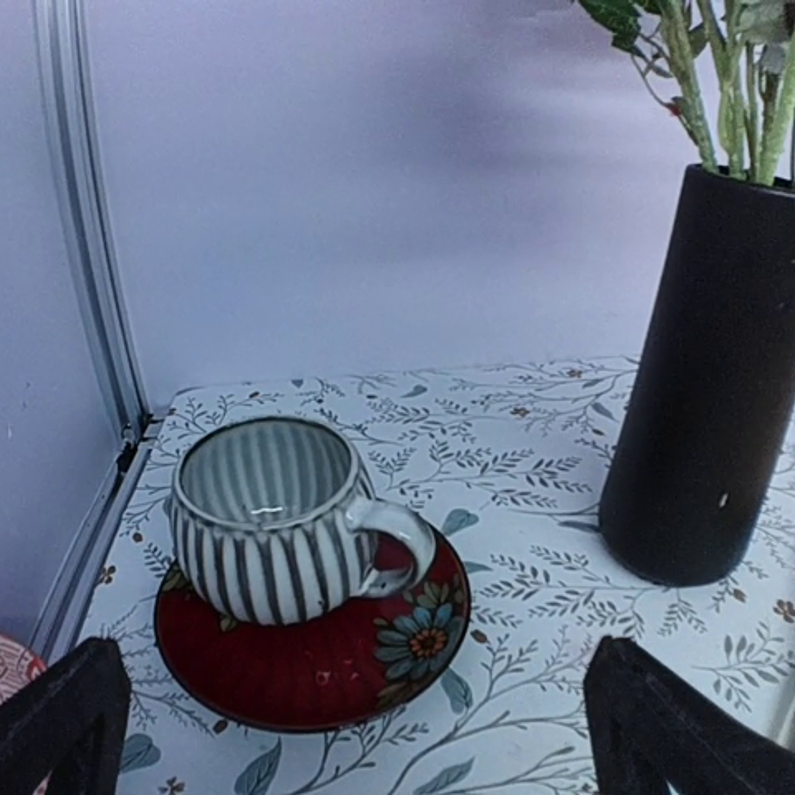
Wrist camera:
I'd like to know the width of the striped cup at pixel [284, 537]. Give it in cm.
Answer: My estimate is 9.4 cm.
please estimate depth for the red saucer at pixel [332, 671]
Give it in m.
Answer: 0.237 m.
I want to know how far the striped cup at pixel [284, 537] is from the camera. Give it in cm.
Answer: The striped cup at pixel [284, 537] sits about 22.1 cm away.
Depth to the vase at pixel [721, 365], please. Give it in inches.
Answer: Around 8.3 in.
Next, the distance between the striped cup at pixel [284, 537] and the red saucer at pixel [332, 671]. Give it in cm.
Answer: roughly 7.4 cm
